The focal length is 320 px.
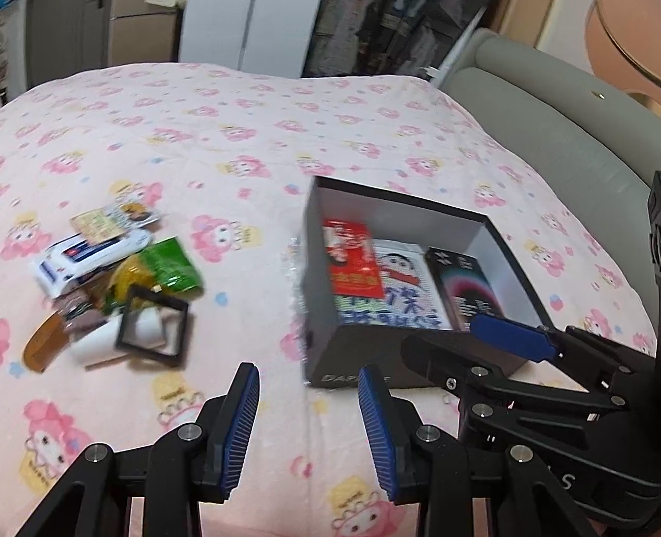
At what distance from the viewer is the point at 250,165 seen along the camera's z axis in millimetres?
565

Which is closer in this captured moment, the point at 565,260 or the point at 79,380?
the point at 79,380

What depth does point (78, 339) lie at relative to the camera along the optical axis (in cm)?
23.5

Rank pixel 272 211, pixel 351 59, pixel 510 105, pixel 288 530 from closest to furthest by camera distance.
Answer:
pixel 288 530
pixel 272 211
pixel 510 105
pixel 351 59

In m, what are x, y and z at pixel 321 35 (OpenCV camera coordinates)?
(-0.025, -1.477, 1.635)

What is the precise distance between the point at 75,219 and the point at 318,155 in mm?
506

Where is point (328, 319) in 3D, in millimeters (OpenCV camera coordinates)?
(-2, 43, 272)

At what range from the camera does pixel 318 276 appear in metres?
0.317

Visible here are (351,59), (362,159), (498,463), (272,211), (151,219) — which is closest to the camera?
(498,463)

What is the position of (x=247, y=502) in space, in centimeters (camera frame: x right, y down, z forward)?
(-7.1, 21.1, 22.6)

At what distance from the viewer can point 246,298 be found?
358mm

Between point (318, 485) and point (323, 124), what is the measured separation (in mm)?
840

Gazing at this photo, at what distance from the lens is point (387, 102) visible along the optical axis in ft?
3.463

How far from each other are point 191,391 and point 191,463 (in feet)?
0.789

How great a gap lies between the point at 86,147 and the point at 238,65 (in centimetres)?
155.1

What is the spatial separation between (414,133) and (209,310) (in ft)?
2.624

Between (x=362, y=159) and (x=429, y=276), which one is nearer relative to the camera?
(x=429, y=276)

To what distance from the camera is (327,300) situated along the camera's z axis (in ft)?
0.926

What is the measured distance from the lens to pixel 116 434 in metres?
0.213

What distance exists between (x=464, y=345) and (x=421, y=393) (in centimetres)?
9.9

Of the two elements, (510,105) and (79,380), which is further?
(510,105)

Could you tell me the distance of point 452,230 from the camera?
494 mm

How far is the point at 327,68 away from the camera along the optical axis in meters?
1.806
